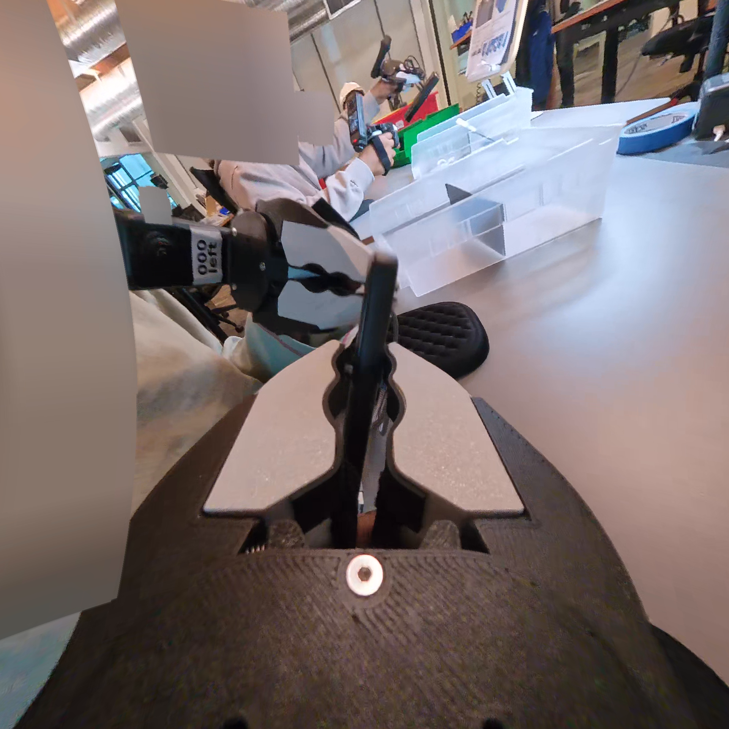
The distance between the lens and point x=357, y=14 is 190 in.
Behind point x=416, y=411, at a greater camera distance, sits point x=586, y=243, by 12 in.
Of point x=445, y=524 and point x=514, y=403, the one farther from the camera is point x=514, y=403.
